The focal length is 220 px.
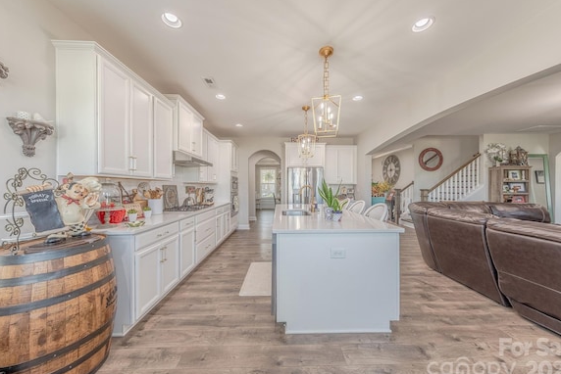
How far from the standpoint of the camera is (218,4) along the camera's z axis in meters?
1.77

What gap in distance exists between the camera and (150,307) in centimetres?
211

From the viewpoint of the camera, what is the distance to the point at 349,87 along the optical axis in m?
3.19

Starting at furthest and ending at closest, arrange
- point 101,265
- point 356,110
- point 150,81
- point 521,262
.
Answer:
point 356,110 → point 150,81 → point 521,262 → point 101,265

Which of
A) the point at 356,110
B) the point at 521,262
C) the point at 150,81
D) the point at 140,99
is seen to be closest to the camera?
the point at 521,262

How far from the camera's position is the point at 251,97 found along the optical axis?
3.58 metres

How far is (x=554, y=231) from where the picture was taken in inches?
63.3

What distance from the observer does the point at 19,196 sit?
130 cm

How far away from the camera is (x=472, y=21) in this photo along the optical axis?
188 centimetres

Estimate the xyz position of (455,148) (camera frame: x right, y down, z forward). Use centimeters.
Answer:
(546, -120, 674)

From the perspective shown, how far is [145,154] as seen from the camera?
2.54 meters

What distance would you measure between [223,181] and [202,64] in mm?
3053

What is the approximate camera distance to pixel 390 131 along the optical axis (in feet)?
14.1

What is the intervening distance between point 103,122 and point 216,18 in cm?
132

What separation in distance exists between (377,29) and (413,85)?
59.9 inches

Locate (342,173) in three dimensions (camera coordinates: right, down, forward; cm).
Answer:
(170, -36, 595)

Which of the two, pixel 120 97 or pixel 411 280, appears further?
pixel 411 280

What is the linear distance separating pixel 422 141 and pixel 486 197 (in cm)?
230

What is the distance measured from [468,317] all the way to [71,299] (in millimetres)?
3027

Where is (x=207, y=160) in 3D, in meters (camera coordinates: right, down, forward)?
(-1.46, -0.54, 4.51)

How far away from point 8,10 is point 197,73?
5.10ft

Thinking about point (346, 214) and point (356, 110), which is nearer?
point (346, 214)
